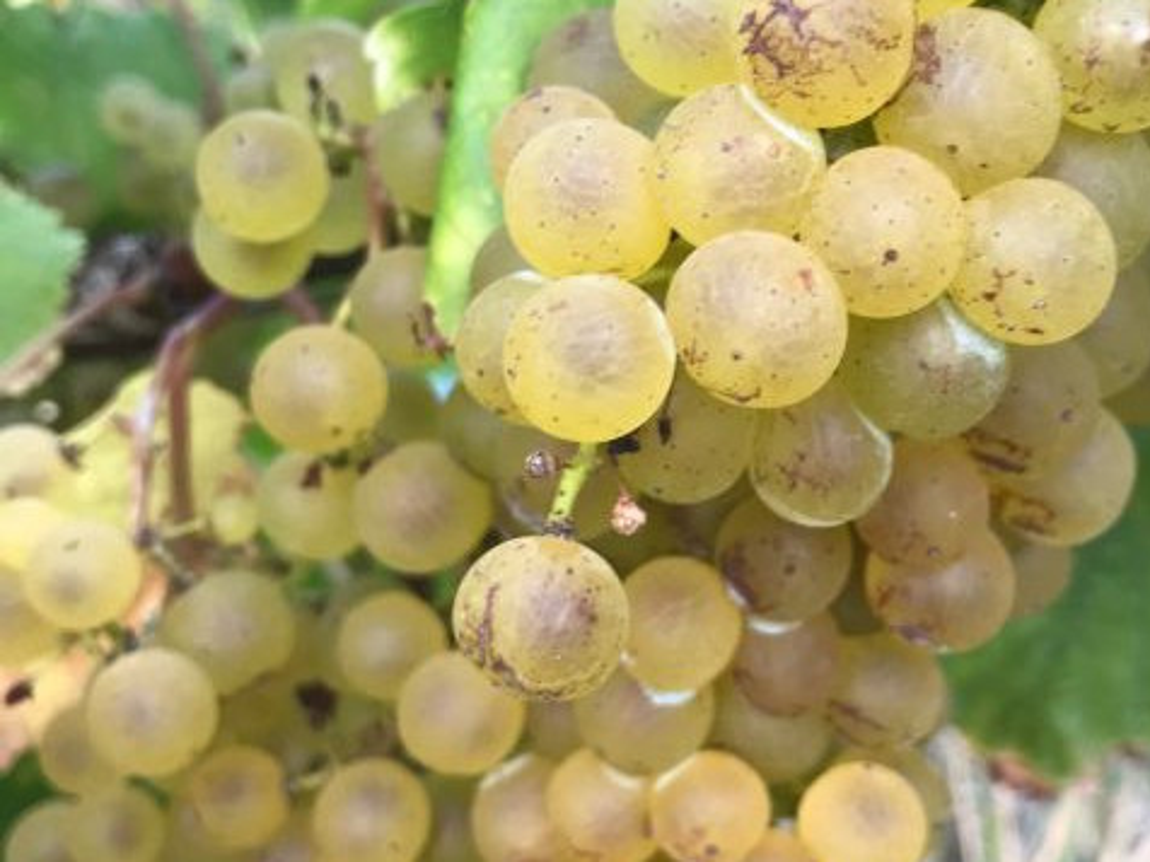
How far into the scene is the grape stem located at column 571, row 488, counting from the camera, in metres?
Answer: Approximately 0.196 m
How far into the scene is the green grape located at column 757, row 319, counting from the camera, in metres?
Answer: Approximately 0.190 m
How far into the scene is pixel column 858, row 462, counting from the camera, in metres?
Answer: Approximately 0.210 m
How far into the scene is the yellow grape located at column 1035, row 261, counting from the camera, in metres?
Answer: Approximately 0.200 m
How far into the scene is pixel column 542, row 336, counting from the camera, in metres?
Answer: Approximately 0.192 m
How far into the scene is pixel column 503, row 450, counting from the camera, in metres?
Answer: Approximately 0.227 m
